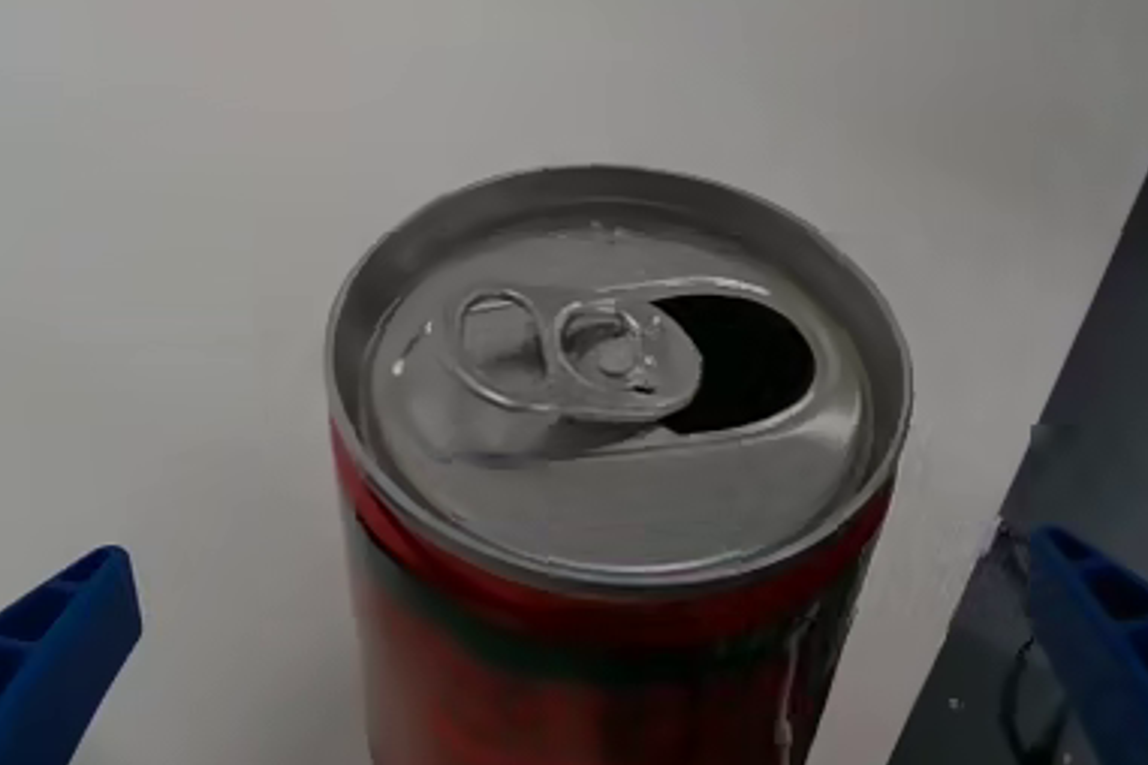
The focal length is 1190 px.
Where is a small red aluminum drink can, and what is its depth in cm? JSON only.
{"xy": [622, 591], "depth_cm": 9.2}
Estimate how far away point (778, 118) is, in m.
0.32
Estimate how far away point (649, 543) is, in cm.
9.4
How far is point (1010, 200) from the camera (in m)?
0.30
